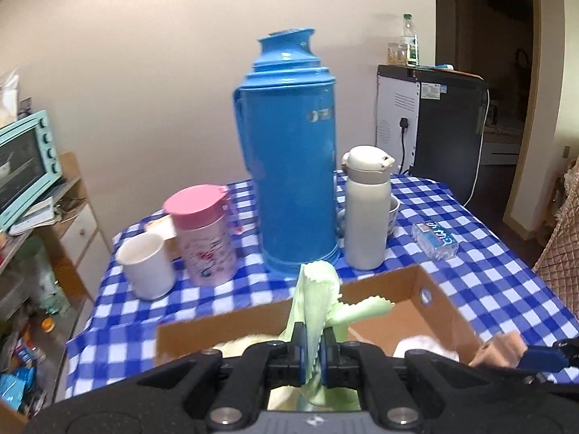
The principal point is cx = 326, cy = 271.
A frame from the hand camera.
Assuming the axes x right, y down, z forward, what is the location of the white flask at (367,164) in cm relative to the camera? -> [6.8, -11.9, 37.8]
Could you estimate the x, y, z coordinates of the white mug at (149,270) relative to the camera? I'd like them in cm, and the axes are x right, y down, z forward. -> [-24.5, 2.2, 39.9]
